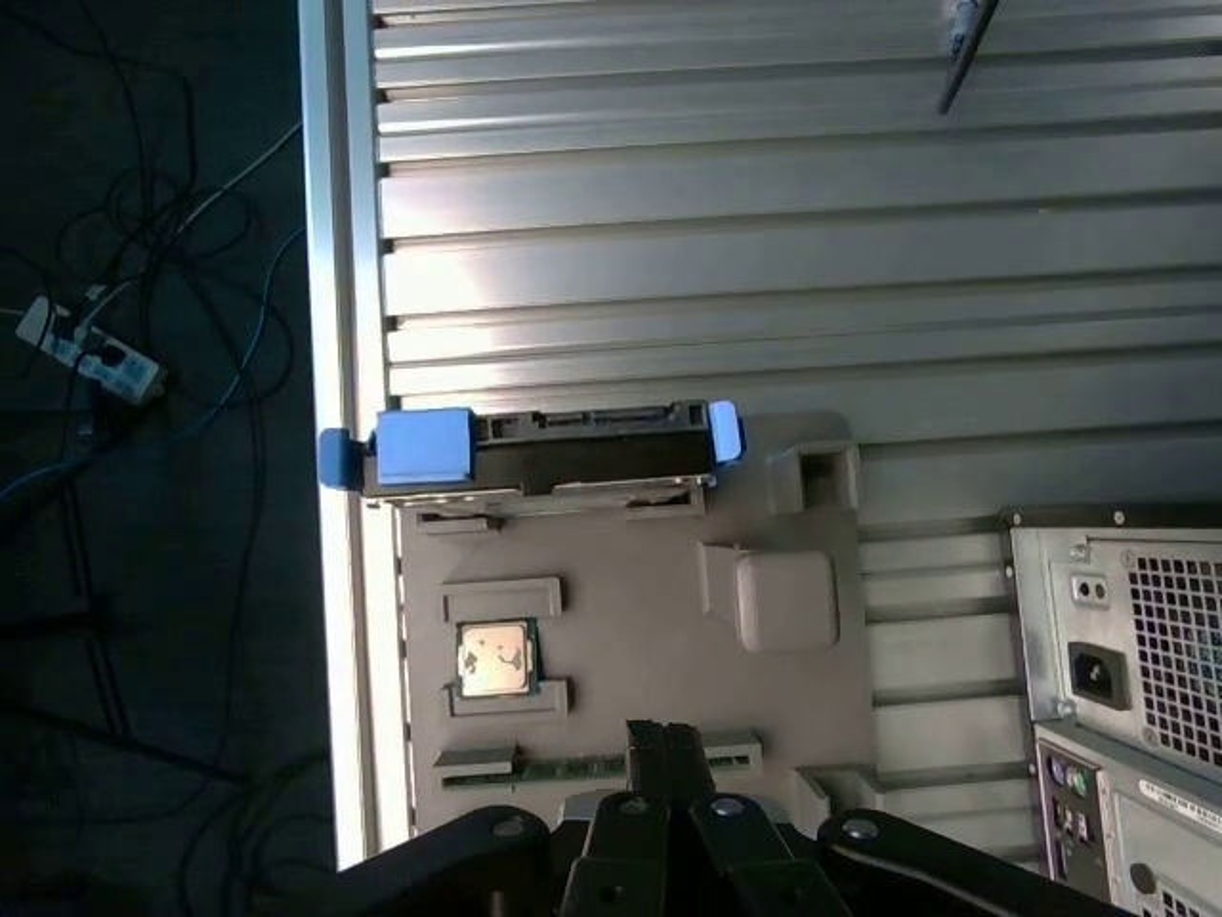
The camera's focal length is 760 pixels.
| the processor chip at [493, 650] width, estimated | 3.5 centimeters |
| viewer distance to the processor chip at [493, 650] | 34.7 centimeters |
